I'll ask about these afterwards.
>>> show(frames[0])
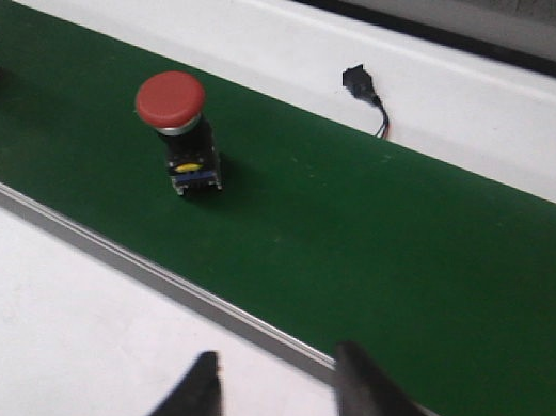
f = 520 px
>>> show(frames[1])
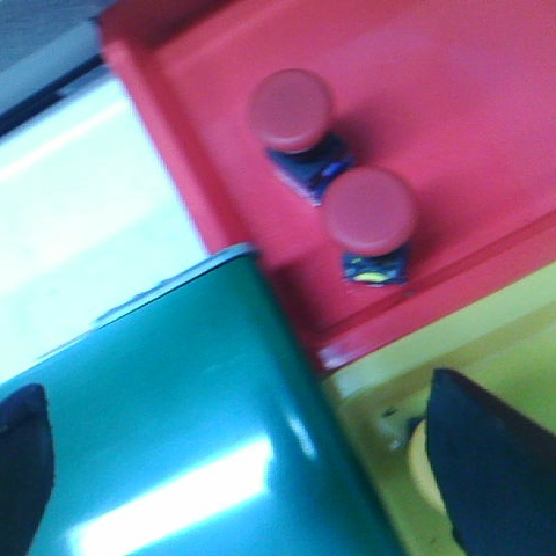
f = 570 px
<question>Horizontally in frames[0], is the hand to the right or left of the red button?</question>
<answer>Right.</answer>
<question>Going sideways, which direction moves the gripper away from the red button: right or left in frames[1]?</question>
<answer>Left.</answer>
